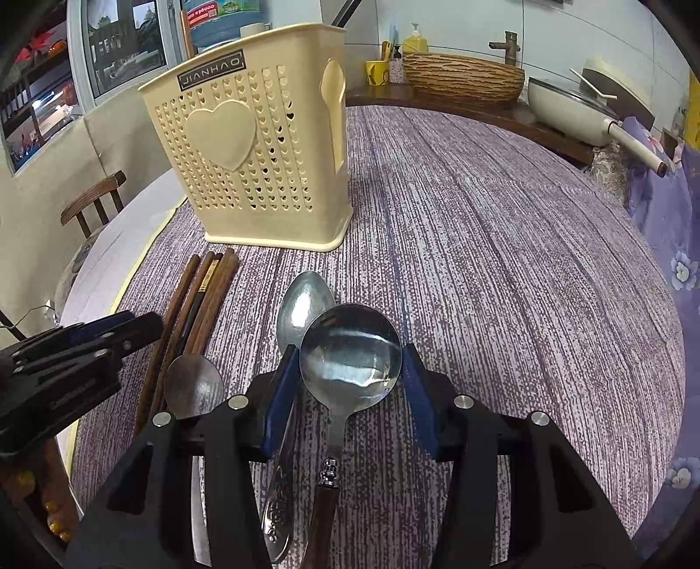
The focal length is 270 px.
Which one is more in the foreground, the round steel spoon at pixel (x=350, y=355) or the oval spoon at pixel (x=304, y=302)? the round steel spoon
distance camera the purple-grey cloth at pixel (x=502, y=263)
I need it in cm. about 17.7 centimetres
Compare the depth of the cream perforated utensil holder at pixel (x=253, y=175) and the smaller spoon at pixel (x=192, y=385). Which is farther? the cream perforated utensil holder
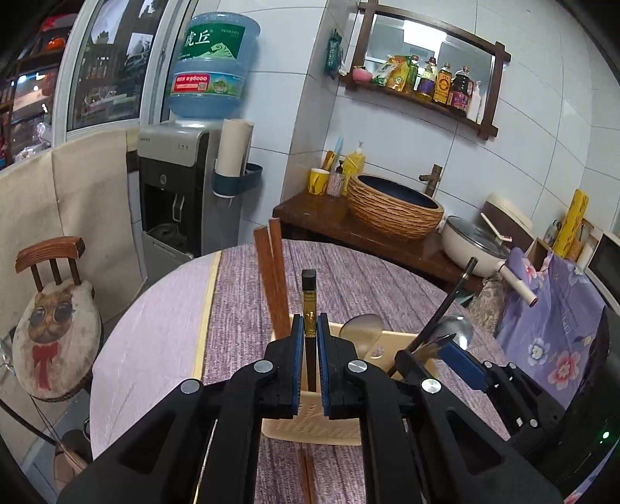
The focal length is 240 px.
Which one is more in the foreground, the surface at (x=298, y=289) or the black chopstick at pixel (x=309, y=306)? the black chopstick at pixel (x=309, y=306)
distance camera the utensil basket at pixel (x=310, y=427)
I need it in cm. about 18.5 centimetres
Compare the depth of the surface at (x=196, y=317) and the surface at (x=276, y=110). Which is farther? the surface at (x=276, y=110)
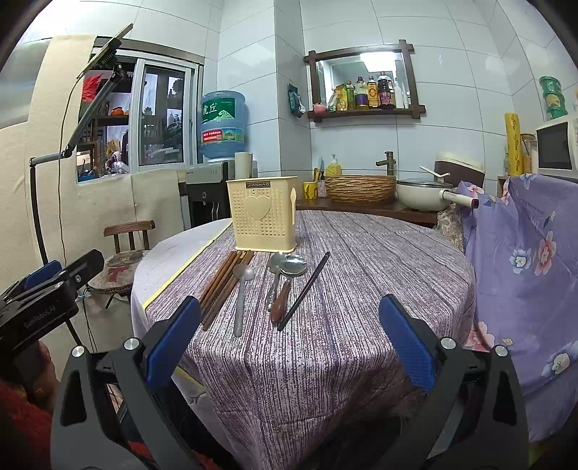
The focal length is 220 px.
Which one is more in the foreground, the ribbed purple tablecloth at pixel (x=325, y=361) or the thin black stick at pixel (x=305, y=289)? the ribbed purple tablecloth
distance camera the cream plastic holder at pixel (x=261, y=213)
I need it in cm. about 44.4 centimetres
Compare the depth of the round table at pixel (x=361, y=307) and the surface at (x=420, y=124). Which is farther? the surface at (x=420, y=124)
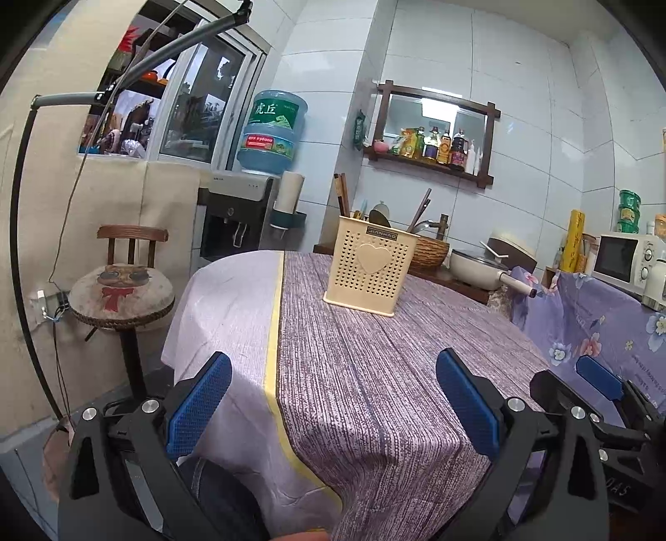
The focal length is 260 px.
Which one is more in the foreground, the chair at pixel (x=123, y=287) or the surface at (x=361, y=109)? the chair at pixel (x=123, y=287)
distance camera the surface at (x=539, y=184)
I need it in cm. about 107.8 centimetres
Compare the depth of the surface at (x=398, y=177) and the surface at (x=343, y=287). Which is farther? the surface at (x=398, y=177)
